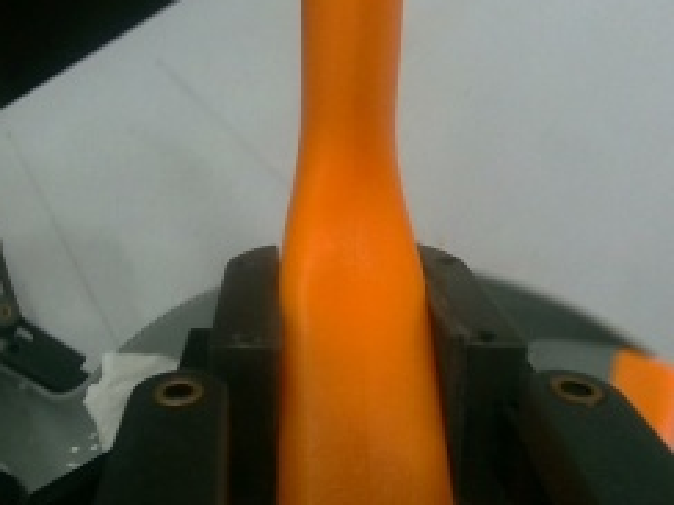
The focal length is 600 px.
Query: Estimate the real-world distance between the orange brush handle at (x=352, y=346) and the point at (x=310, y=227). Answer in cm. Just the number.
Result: 2.2
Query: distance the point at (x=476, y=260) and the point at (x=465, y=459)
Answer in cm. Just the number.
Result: 13.6
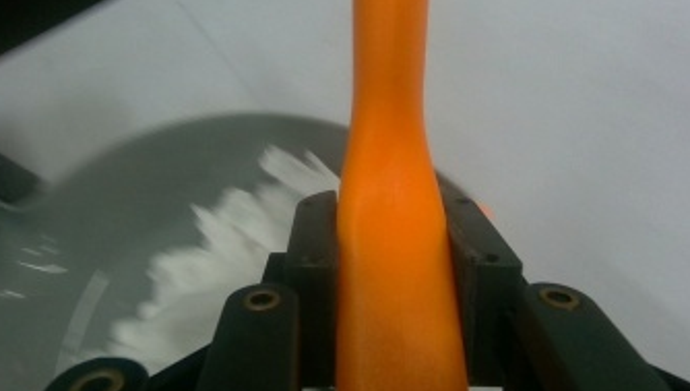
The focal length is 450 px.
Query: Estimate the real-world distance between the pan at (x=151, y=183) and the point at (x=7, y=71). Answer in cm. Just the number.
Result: 17.8
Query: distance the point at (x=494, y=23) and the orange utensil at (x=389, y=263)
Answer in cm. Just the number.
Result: 17.6
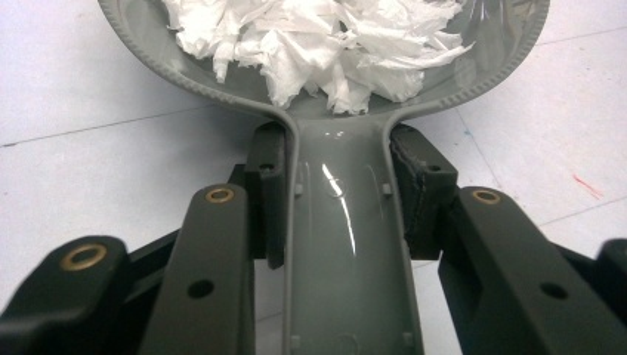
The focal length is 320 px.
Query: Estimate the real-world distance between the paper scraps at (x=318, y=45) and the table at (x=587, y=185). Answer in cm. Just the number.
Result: 13.6
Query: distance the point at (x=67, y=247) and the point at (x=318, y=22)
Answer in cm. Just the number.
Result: 9.4
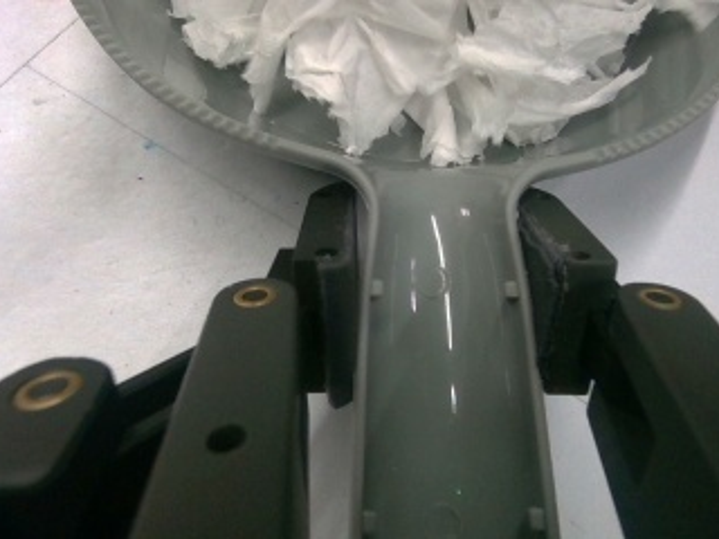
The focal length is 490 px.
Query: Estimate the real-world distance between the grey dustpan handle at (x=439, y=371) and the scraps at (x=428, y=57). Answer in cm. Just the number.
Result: 7.2
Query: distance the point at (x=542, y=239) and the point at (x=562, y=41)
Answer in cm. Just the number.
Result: 5.4
